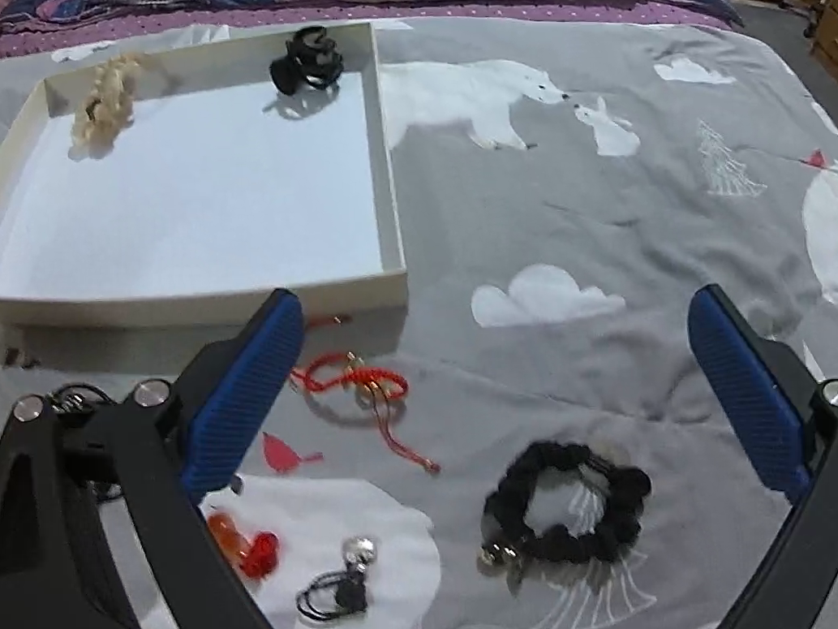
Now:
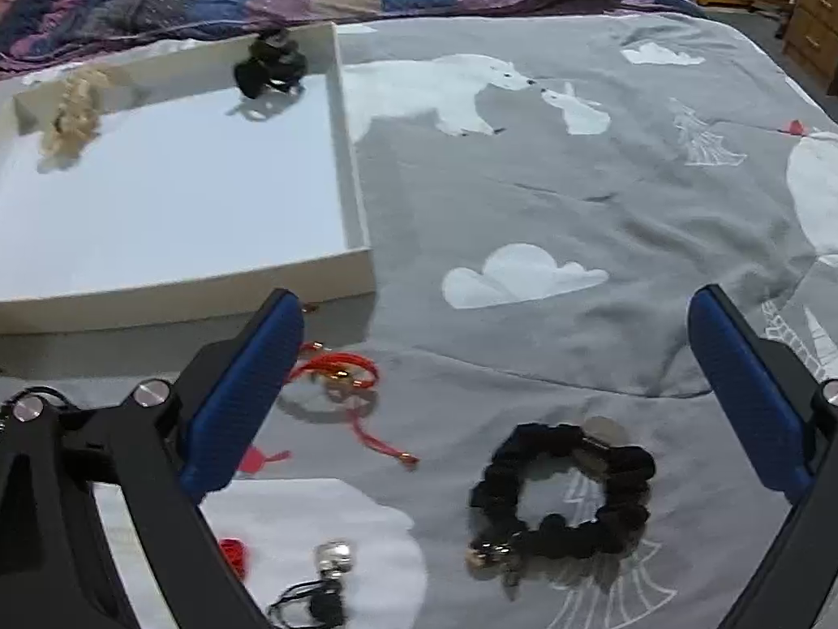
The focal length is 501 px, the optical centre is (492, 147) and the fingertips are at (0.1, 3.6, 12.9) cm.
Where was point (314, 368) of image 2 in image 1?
[348, 379]
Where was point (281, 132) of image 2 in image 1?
[316, 133]
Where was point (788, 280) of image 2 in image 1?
[792, 316]
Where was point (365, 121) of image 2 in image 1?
[401, 127]
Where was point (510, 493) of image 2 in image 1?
[520, 502]
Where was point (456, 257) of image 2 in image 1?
[484, 275]
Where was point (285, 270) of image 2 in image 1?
[327, 286]
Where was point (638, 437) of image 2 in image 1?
[638, 458]
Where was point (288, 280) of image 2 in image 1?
[327, 294]
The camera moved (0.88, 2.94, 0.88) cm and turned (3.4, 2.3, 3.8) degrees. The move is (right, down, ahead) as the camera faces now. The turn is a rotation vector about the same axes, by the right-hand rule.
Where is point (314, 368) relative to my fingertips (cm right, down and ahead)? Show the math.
Match in image 1: (348, 379)
Lens distortion: large, but it has little effect on this depth
Without the rotation = (348, 379) rotated by (-3.4, -2.3, -3.8) degrees = (339, 430)
Shift in y = 430 - 368 = 62 px
Pixels from centre = 430 - 147 = 283 px
Depth = (focal length * move down - pixels from centre * move ahead) / shift = (501 * 2.94 - 283 * 0.88) / 62 = (1472.94 - 249.04) / 62 = 1223.9 / 62 = 19.7 cm
Right of the camera ~ -7.9 cm
Down from the camera ~ 9.8 cm
Offset = (right, down, depth) - fingertips = (-7.9, 9.8, 19.7) - (0.1, 3.6, 12.9) = (-8.0, 6.2, 6.8) cm
Between the fingers? no
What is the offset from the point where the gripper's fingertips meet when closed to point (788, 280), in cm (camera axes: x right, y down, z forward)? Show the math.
Match in image 1: (792, 316)
Lens distortion: too large to triangulate
Estimated depth ~ 24.3 cm
Right of the camera ~ 17.0 cm
Down from the camera ~ 7.6 cm
Offset = (right, down, depth) - fingertips = (17.0, 7.6, 24.3) - (0.1, 3.6, 12.9) = (16.9, 4.0, 11.4) cm
Between the fingers? no
